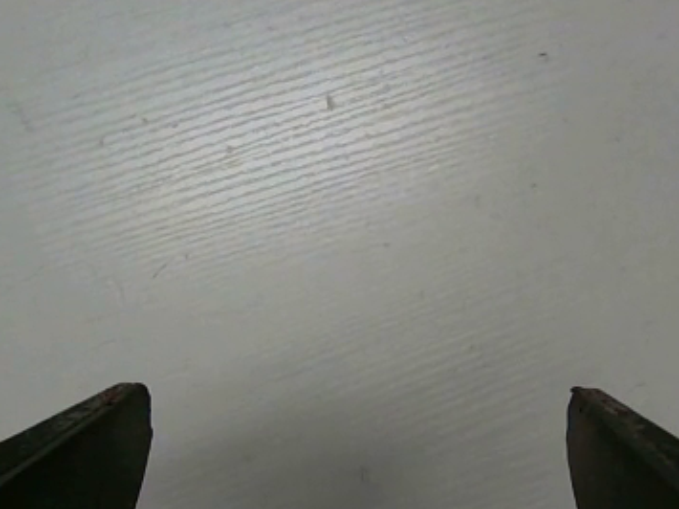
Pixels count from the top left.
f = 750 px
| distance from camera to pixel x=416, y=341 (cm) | 31 |
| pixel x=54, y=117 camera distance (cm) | 30 |
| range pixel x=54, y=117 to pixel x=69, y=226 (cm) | 4 |
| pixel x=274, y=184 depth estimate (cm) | 30 |
